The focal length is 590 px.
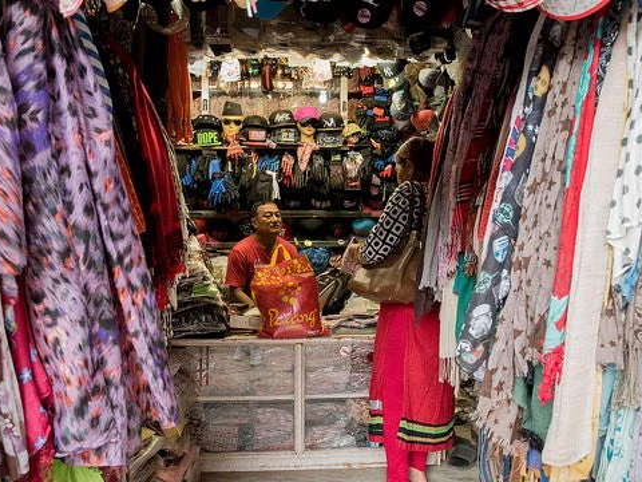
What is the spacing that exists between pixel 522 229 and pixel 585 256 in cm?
20

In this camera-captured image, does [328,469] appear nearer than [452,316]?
No

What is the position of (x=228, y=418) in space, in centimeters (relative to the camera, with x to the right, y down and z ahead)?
(-52, 98, 322)

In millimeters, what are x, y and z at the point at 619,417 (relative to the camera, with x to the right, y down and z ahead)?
(631, 372, 1290)

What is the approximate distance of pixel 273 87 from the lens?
534cm

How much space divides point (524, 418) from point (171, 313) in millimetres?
2001

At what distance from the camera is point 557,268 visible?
1314mm

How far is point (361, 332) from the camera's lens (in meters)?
3.29

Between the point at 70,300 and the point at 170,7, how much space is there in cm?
139

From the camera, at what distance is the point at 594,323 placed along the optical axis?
126cm

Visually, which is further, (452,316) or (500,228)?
(452,316)

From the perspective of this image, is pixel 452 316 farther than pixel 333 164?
No

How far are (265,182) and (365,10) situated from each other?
2884mm

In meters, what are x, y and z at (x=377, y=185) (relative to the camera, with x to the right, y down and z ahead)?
(0.51, -0.51, 5.40)

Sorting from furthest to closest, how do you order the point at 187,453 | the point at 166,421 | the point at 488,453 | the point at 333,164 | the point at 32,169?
the point at 333,164 > the point at 187,453 > the point at 488,453 > the point at 166,421 > the point at 32,169

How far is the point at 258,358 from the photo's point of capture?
10.4 feet

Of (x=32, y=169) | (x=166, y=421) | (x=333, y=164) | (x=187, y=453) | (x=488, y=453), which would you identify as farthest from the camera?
(x=333, y=164)

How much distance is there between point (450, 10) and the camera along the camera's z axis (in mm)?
2508

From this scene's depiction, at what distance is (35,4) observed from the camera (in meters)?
1.12

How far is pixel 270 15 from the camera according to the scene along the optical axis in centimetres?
239

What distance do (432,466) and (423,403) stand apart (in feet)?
2.42

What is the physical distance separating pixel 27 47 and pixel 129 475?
5.61ft

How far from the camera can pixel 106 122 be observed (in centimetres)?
122
